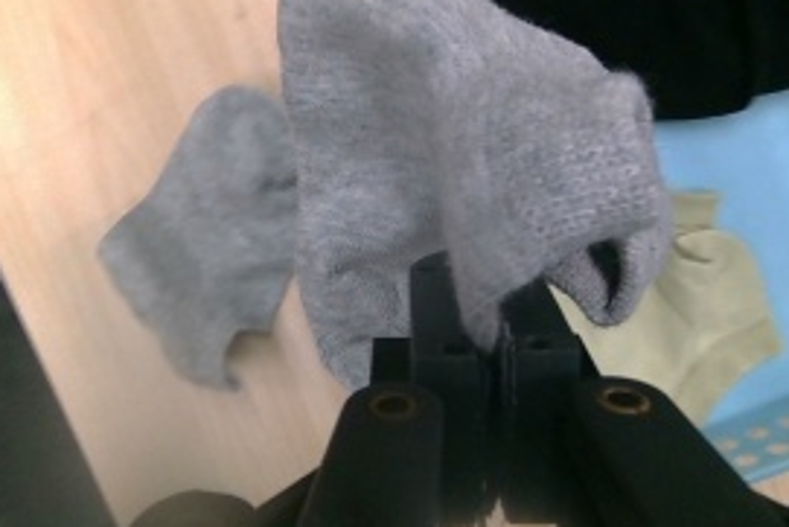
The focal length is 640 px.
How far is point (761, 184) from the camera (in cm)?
29.3
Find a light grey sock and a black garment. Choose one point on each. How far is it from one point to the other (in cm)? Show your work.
Light grey sock: at (196, 254), depth ≈ 28.7 cm
Black garment: at (703, 10), depth ≈ 26.5 cm
Difference across the image ≈ 24.3 cm
Depth difference = 28.7 − 26.5 = 2.2 cm
Distance = √(difference across the image² + depth difference²) = √(24.3² + 2.2²) = 24.4 cm
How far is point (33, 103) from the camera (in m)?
0.286
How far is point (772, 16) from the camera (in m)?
0.267
